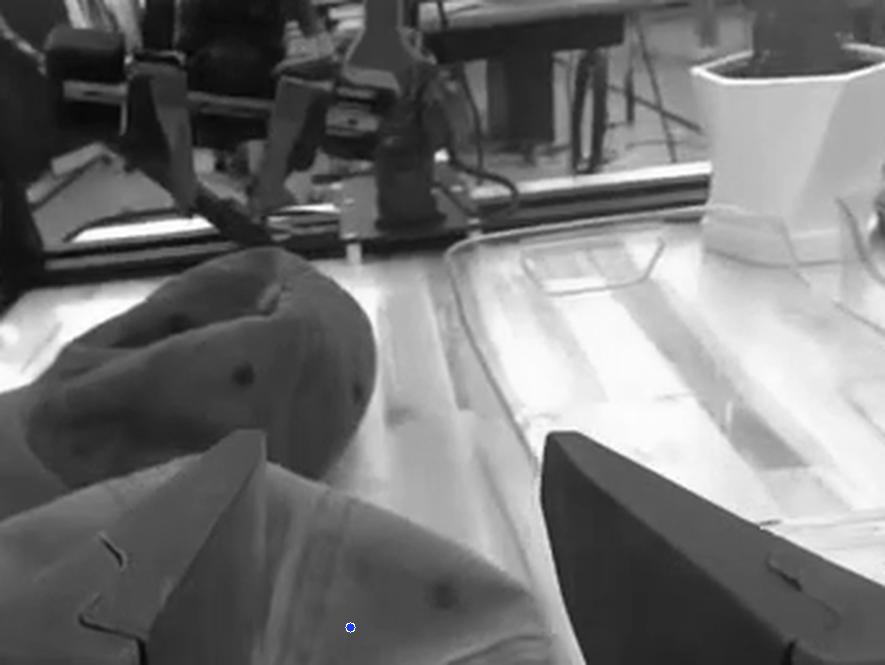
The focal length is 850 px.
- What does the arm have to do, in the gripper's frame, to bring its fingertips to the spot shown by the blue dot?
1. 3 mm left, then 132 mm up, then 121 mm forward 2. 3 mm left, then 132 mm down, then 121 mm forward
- 2.
